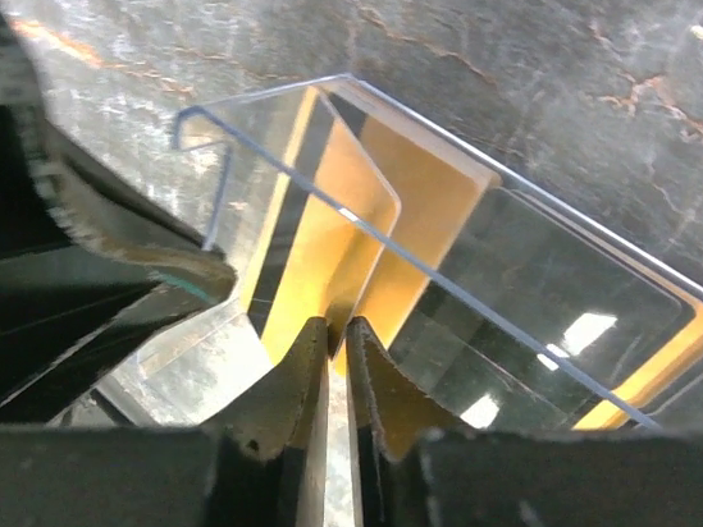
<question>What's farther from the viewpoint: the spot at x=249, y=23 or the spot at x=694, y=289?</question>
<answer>The spot at x=249, y=23.</answer>
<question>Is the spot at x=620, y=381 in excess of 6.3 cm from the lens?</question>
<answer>Yes.</answer>
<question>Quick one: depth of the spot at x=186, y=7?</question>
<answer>18.1 cm.</answer>
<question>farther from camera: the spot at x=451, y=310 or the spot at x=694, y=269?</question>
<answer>The spot at x=451, y=310.</answer>
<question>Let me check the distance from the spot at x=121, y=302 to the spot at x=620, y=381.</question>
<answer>13.5 cm.</answer>
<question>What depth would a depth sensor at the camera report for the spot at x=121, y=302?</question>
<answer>12.9 cm.</answer>
